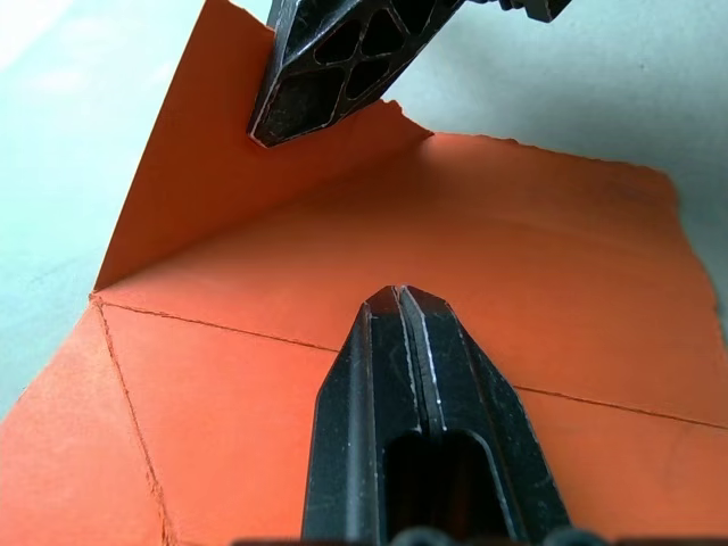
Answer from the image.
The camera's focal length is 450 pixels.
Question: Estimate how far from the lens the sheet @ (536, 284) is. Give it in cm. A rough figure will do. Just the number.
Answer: 11

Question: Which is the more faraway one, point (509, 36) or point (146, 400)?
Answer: point (509, 36)

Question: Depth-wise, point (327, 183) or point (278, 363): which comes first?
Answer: point (278, 363)

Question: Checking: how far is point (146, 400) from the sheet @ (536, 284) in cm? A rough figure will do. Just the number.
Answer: 9

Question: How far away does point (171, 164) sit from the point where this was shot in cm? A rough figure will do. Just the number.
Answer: 10

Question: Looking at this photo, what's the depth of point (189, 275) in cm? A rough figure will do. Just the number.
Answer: 10

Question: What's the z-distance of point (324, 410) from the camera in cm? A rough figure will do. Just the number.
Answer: 6

